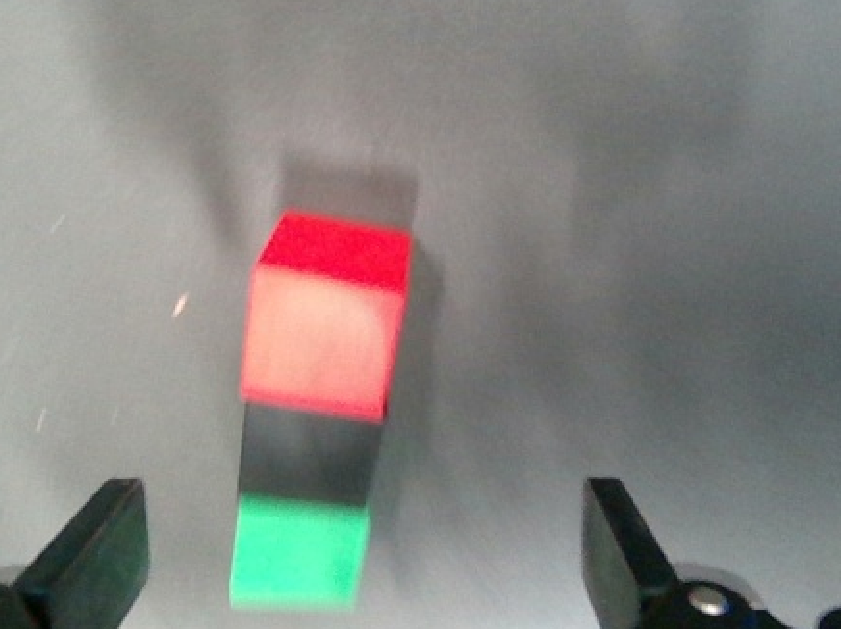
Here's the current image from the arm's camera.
The red block near [328, 293] is approximately 0.03 metres in width.
In reality, the green cube near [299, 556] is 0.03 metres wide.
The distance of the green cube near [299, 556] from the red block near [328, 293] is about 0.07 metres.
The camera's distance to the green cube near [299, 556] comes out to 0.18 metres.
